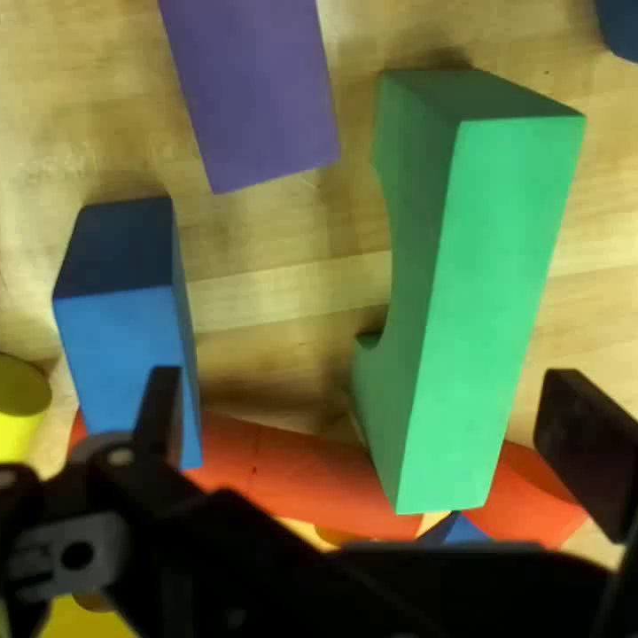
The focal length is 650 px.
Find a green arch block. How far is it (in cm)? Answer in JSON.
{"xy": [476, 144], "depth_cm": 17.6}
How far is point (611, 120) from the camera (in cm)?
25.6
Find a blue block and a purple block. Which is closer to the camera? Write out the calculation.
Blue block: at (121, 308), depth ≈ 18.9 cm
Purple block: at (247, 47), depth ≈ 15.9 cm
Compare the depths: 15.9 < 18.9
Closer: purple block
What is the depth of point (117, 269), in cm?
20.0
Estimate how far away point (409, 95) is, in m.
0.207
